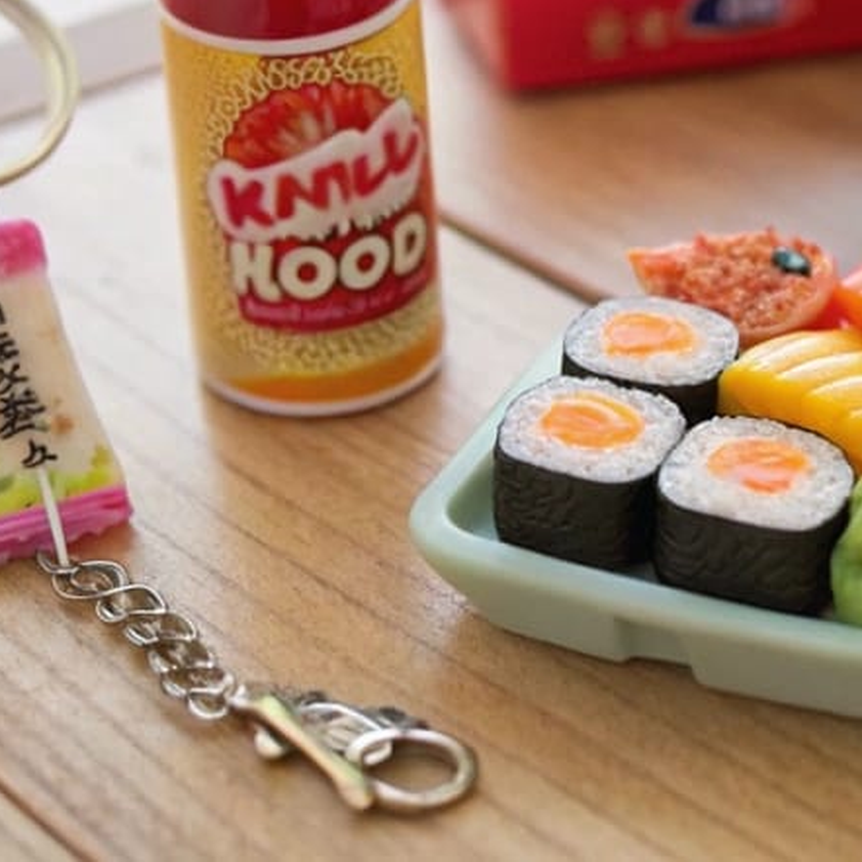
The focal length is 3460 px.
The mint green sushi tray sits 29 cm from the camera.
The silver chain at column 266, row 706 appears at a camera distance of 29 cm.
Of the miniature sauce bottle and the spot at column 593, row 122, the camera is farther from the spot at column 593, row 122.
The estimated distance from the spot at column 593, row 122 to the spot at column 208, row 32 is 8 cm.
In this image, the depth of the spot at column 825, row 106 is roughly 40 cm.
